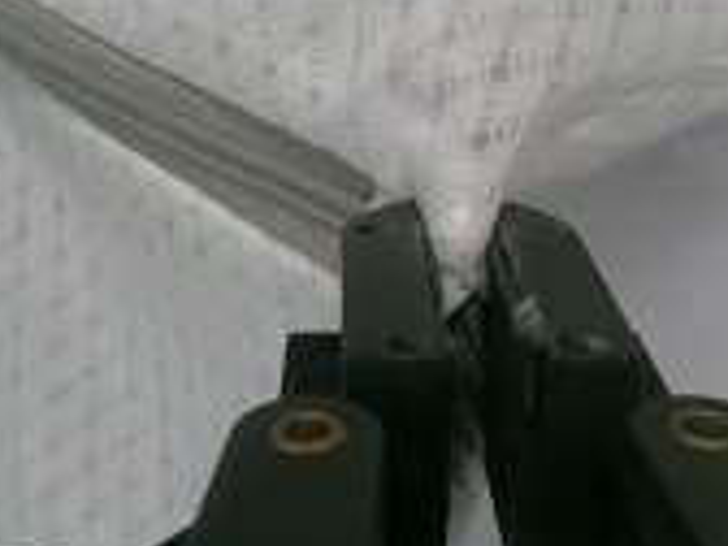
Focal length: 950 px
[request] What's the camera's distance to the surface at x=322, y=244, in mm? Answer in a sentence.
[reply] The surface at x=322, y=244 sits 111 mm from the camera.
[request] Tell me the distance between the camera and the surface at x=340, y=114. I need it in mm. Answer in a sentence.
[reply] In camera coordinates, the surface at x=340, y=114 has a depth of 102 mm.
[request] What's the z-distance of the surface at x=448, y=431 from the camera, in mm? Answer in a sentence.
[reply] From the lens, the surface at x=448, y=431 is about 75 mm away.
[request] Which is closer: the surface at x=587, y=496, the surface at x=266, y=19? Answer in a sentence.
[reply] Between the surface at x=587, y=496 and the surface at x=266, y=19, the one that comes first in depth is the surface at x=587, y=496.
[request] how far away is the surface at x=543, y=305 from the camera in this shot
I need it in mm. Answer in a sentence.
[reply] From where the picture was taken, the surface at x=543, y=305 is about 79 mm away.
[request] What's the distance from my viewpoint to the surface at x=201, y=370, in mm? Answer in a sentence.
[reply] The camera sees the surface at x=201, y=370 at a depth of 128 mm.
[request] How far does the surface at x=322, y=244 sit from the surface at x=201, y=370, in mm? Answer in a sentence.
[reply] Going straight from the surface at x=201, y=370 to the surface at x=322, y=244 covers 29 mm.
